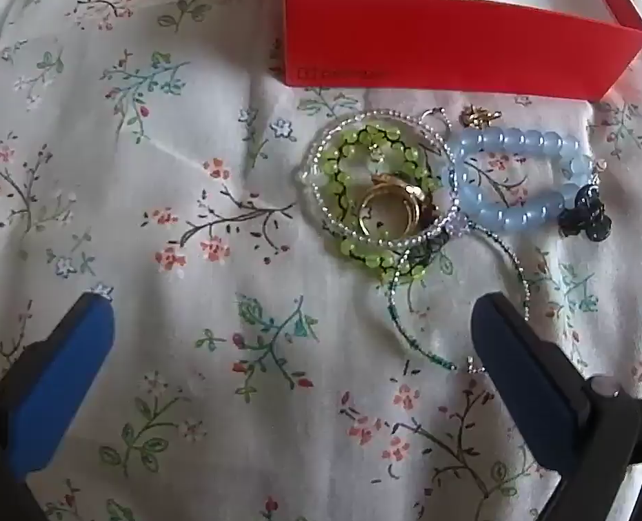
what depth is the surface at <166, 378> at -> The surface at <166, 378> sits about 14.2 centimeters away.
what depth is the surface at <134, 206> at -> The surface at <134, 206> sits about 15.9 centimeters away.
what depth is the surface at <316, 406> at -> The surface at <316, 406> sits about 14.3 centimeters away.
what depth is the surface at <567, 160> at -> The surface at <567, 160> sits about 17.8 centimeters away.
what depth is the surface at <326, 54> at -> The surface at <326, 54> sits about 16.0 centimeters away.
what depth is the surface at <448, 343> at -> The surface at <448, 343> sits about 15.5 centimeters away.
